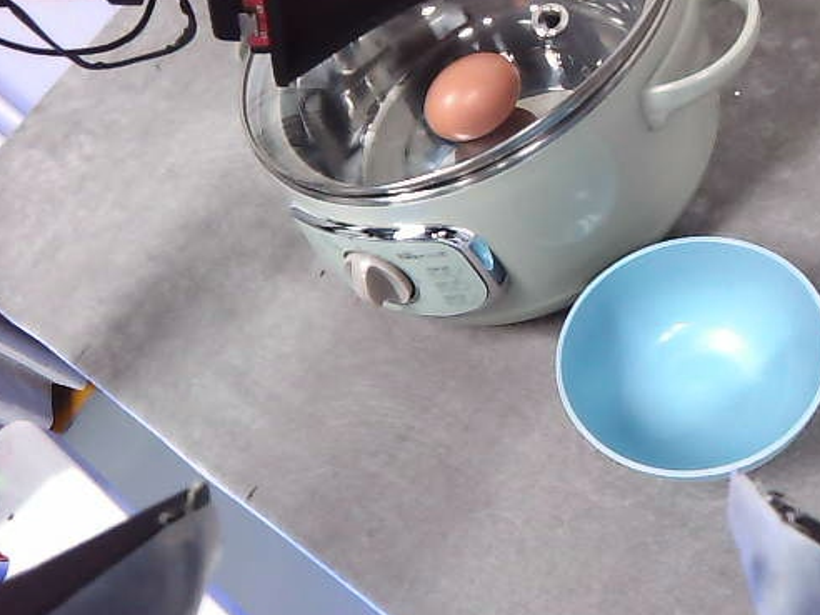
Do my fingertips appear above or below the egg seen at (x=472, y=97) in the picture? below
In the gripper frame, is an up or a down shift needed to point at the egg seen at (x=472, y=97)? up
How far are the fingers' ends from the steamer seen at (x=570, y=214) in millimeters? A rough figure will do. 238 mm
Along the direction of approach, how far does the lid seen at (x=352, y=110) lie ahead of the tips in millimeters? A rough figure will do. 369 mm
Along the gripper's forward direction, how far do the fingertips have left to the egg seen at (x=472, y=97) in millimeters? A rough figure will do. 327 mm
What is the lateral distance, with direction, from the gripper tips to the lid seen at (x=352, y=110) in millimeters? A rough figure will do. left 78 mm
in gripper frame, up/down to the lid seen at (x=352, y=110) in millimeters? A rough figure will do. up 48 mm
